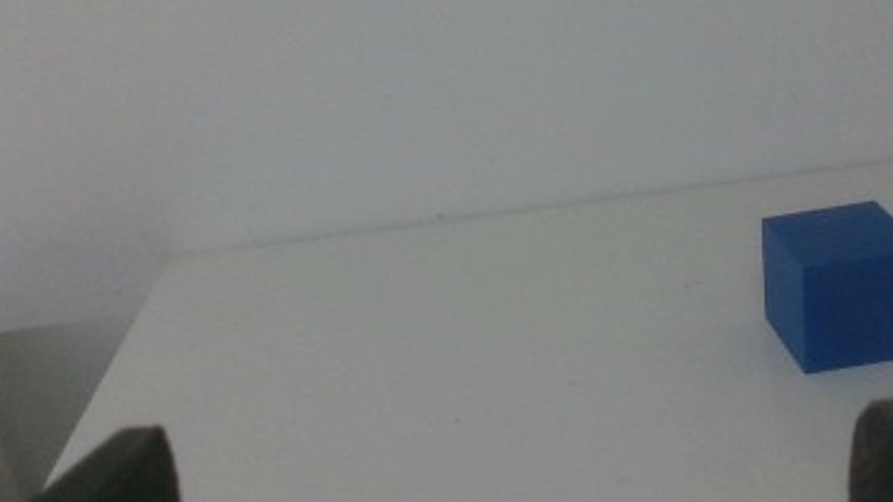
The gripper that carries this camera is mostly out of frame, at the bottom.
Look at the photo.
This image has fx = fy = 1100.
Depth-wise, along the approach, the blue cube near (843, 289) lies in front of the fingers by 11.2 in.
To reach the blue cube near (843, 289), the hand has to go right.
